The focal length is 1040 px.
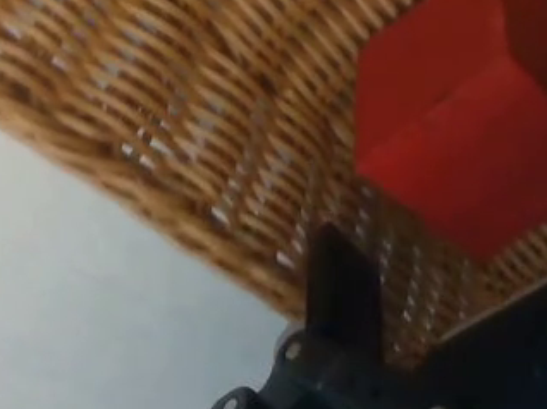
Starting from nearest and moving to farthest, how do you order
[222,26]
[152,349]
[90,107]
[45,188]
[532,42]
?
[532,42], [90,107], [222,26], [45,188], [152,349]

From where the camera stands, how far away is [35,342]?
420 mm

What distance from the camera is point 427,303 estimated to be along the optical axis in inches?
12.97

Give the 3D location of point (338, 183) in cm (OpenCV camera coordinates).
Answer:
(2.0, -0.7, 31.9)

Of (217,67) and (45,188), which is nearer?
(217,67)

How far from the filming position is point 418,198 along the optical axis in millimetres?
267

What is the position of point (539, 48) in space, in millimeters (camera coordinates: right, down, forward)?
(64, -37, 250)

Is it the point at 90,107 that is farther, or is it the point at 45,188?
the point at 45,188

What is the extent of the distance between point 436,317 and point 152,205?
103mm

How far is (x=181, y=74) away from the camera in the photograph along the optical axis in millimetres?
293

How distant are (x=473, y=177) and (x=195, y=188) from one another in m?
0.077

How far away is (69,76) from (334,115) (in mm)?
81

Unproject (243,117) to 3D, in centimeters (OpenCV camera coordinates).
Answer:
(-0.8, -2.4, 30.1)

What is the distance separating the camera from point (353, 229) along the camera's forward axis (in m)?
0.318

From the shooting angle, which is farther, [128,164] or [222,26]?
[222,26]

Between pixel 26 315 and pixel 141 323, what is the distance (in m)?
0.043

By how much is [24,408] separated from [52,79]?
0.218m

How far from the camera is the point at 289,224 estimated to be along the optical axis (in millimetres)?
305

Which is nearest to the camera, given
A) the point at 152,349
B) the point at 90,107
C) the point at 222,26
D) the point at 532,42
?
the point at 532,42

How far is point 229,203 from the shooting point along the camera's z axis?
294mm

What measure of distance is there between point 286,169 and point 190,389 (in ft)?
0.514

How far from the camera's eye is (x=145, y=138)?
0.284 metres

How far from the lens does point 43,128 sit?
0.881 feet
